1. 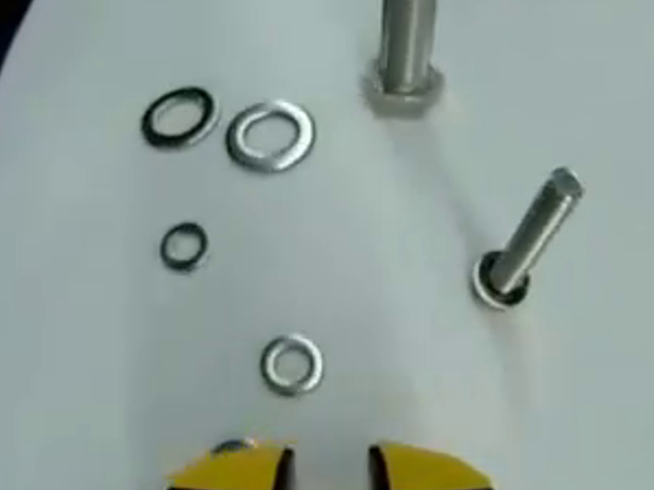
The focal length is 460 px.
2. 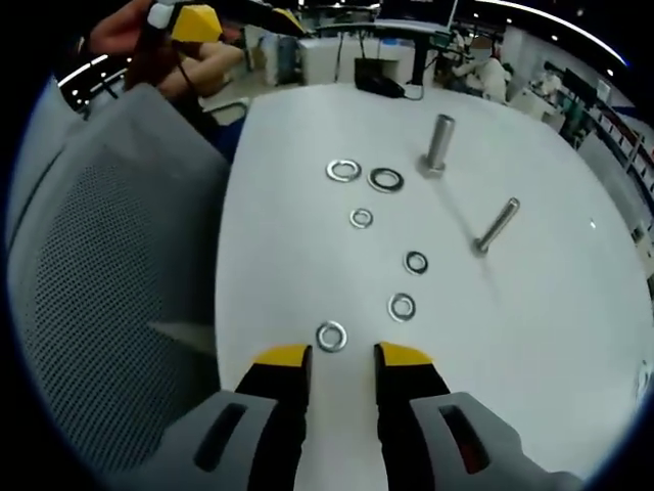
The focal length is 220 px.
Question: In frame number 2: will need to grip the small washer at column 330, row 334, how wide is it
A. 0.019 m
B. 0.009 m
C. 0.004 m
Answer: A

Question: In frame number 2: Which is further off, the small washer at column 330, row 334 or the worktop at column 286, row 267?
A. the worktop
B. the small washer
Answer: A

